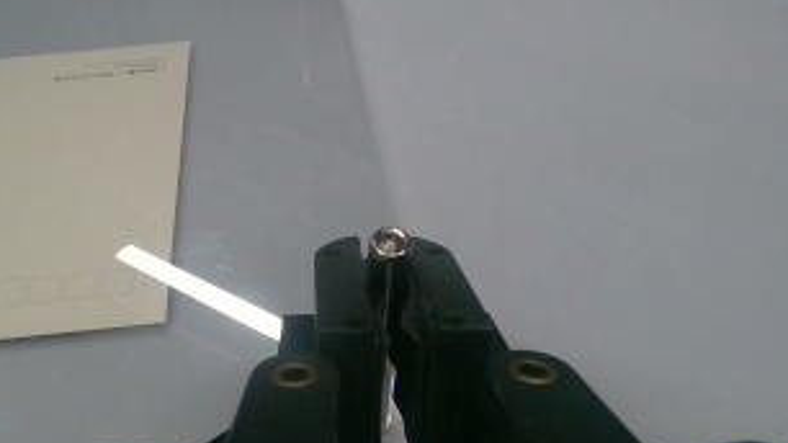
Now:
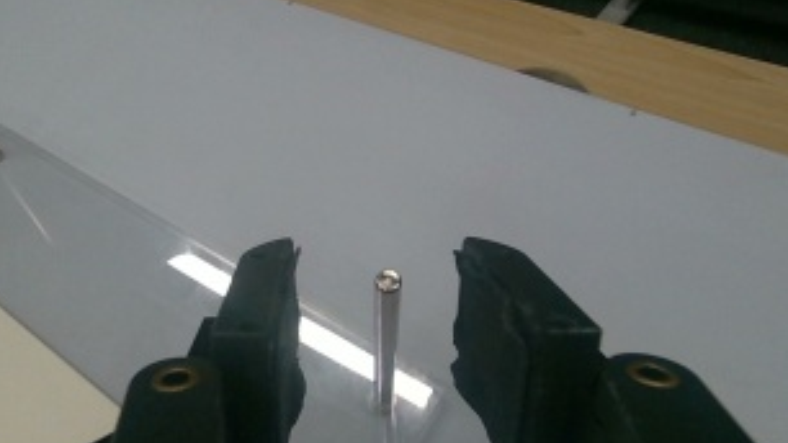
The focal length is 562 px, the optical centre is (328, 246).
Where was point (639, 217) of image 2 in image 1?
[618, 15]
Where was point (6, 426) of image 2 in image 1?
[35, 188]
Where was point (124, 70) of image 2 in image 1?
out of view
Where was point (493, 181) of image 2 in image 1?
out of view
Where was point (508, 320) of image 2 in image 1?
on the gripper
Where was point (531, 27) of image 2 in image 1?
out of view
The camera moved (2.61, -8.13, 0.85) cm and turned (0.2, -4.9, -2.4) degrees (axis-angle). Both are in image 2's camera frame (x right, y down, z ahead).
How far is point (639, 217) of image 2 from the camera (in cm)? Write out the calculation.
Same point in image 1: (618, 15)
Lens distortion: small
With the camera's turn undone = (618, 15) rotated by (-0.2, 4.9, 2.4) degrees = (691, 20)
Parallax in y = 20 - 217 = -197 px
Pixels from centre = 20 - 246 = -226 px
Depth = (focal length · move down - pixels from centre · move ahead) / parallax = (562 · (-8.13) - (-226) · 0.85) / (-197) = (-4569.06 - (-192.1)) / (-197) = -4376.96 / (-197) = 22.2 cm
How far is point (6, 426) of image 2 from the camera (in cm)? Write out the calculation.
Same point in image 1: (35, 188)
Lens distortion: small
With the camera's turn undone = (35, 188) rotated by (-0.2, 4.9, 2.4) degrees = (96, 181)
Parallax in y = 181 - 426 = -245 px
Pixels from centre = 181 - 246 = -65 px
Depth = (focal length · move down - pixels from centre · move ahead) / parallax = (562 · (-8.13) - (-65) · 0.85) / (-245) = (-4569.06 - (-55.25)) / (-245) = -4513.81 / (-245) = 18.4 cm
